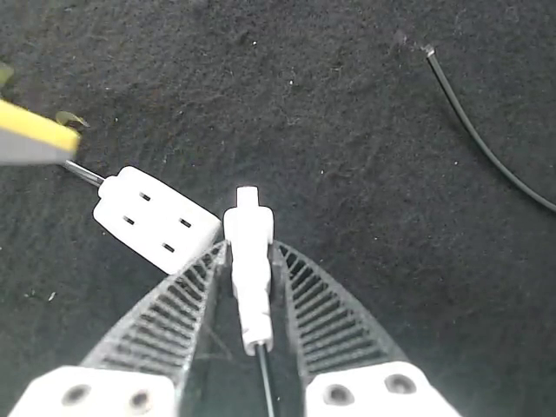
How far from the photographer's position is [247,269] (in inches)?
4.77

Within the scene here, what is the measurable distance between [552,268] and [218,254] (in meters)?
0.136

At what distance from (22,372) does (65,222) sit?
69mm

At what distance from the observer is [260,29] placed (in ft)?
0.640

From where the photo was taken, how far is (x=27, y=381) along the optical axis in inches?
6.94

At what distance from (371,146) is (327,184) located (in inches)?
1.04

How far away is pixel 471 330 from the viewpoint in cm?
15.9

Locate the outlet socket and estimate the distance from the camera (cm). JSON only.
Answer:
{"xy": [154, 218], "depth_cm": 16.5}

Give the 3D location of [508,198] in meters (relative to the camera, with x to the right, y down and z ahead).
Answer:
(0.099, -0.001, 0.167)

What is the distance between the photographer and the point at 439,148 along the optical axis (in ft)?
0.571

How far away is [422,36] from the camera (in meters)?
0.184

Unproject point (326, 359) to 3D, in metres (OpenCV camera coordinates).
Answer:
(0.011, 0.034, 0.085)

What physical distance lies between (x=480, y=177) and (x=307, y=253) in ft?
0.266

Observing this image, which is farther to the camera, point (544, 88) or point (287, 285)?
point (544, 88)

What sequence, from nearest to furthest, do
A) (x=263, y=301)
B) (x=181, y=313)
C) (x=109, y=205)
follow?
(x=181, y=313)
(x=263, y=301)
(x=109, y=205)

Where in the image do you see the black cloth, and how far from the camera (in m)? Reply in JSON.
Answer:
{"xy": [347, 104], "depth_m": 0.183}

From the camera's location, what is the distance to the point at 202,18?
20.0 centimetres

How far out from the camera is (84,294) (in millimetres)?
181

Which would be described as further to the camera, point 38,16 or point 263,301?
point 38,16
